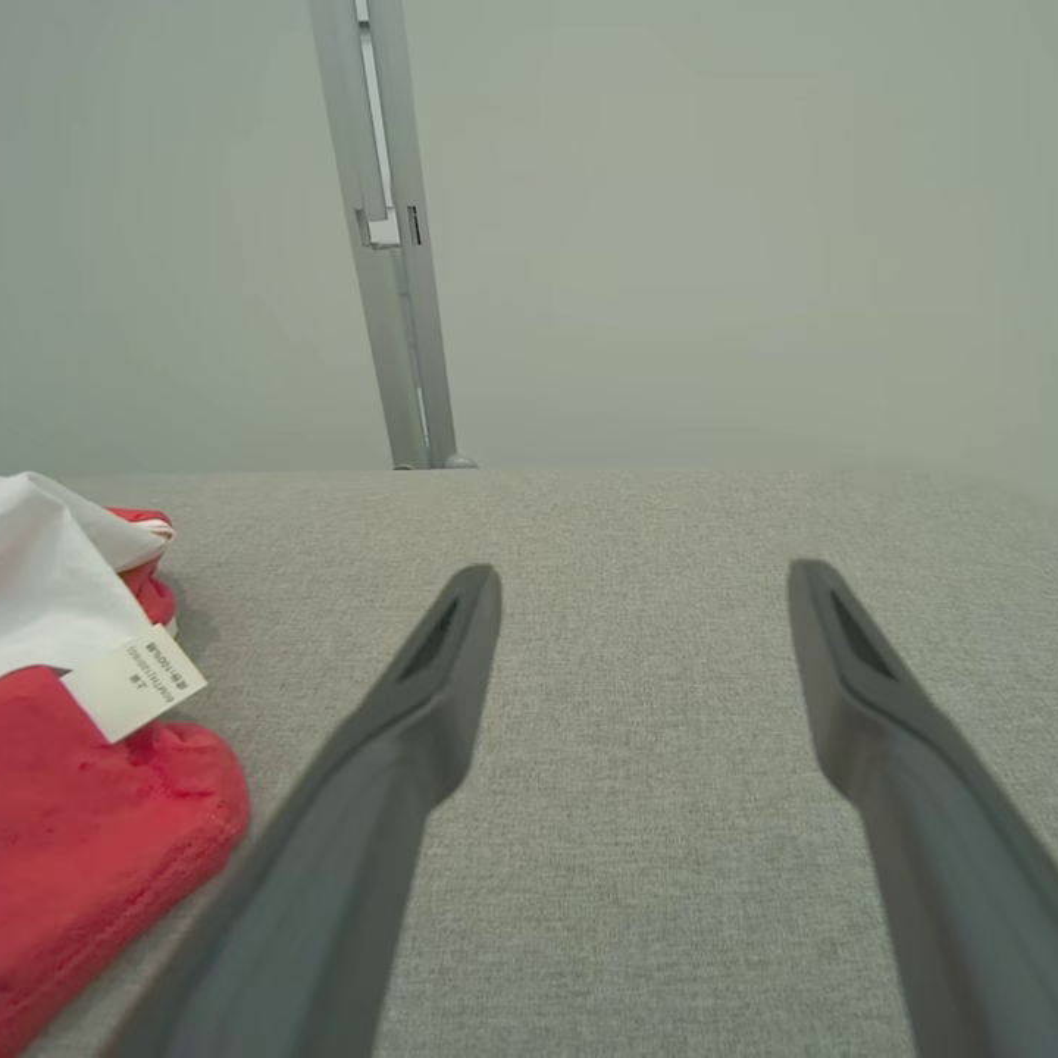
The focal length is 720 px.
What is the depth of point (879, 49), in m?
0.63
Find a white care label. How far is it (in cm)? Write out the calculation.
Pixel: (131, 685)
Endpoints: (115, 650), (155, 715)
Apparent size = √((155 − 115)² + (715 − 650)²) = 76 px
Physical size ≈ 2.5 cm
Distance from the camera = focal length × physical size / apparent size = 720 × 2.5 / 76 = 23.7 cm
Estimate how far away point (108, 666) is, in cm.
22.3
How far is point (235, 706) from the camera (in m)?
0.28
